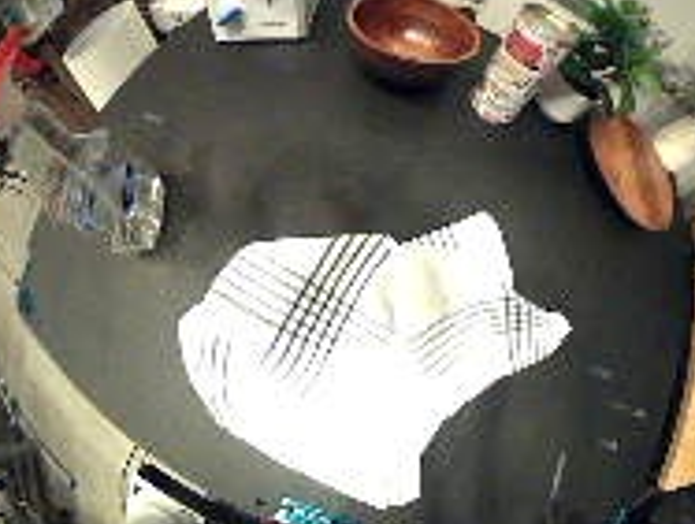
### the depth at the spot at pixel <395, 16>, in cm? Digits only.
34.8

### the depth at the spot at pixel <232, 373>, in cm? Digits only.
24.0

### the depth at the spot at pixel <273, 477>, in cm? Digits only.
26.8

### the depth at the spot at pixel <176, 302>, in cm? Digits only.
30.6

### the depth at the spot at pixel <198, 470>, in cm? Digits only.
26.7

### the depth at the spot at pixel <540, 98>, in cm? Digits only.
34.9

